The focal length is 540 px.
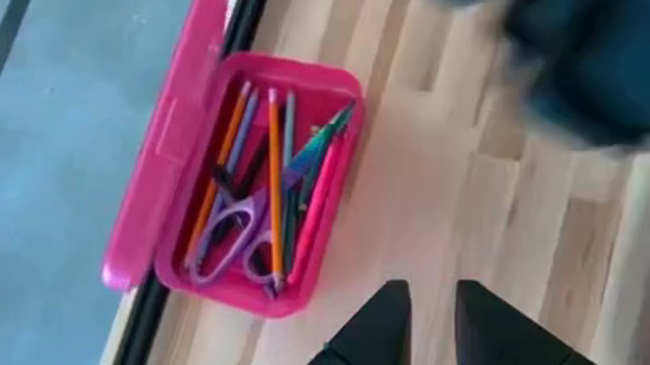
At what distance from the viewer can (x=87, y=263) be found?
1.518m

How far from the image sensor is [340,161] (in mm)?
476

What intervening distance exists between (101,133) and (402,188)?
134.3 centimetres

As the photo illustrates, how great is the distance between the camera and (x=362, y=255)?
466mm

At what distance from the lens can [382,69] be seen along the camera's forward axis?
0.504m

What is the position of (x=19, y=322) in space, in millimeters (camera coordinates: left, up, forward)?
(814, -378, 1533)

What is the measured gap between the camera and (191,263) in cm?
48.5

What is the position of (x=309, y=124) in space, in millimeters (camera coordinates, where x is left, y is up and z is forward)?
(13, 52, 503)

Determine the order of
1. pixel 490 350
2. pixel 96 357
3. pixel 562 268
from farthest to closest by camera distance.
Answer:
pixel 96 357 → pixel 562 268 → pixel 490 350

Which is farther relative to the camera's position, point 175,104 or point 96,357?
point 96,357

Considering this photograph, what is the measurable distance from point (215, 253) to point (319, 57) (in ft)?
0.675

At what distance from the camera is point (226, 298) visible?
462 mm

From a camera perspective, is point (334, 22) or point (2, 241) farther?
point (2, 241)

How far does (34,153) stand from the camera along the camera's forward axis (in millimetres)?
1663

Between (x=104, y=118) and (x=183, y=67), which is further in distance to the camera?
(x=104, y=118)

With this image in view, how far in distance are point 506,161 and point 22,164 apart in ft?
5.189

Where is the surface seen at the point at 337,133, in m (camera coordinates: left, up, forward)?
(-0.013, 0.043, 0.480)

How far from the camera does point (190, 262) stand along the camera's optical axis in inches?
19.16

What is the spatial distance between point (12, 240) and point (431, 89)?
149.7 centimetres

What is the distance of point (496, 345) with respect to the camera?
0.074 meters

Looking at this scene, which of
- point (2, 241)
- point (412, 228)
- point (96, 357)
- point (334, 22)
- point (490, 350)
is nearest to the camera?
point (490, 350)

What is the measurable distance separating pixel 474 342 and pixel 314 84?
0.432 m

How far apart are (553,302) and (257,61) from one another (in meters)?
0.336
